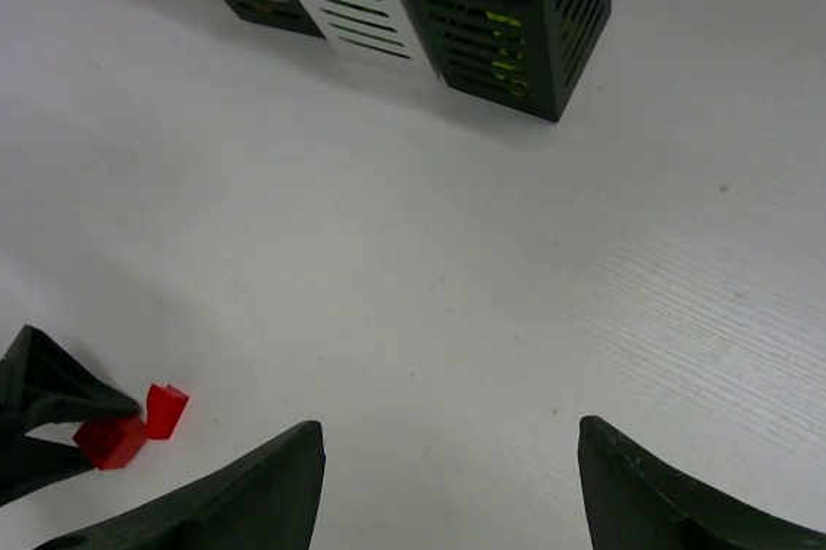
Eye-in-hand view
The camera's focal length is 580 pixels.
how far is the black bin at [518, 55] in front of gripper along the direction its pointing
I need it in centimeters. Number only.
21.8

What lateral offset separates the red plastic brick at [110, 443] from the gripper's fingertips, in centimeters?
left by 22.4

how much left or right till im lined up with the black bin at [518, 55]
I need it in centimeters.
right by 3.0

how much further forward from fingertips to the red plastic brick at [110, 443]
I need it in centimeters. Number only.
11.2

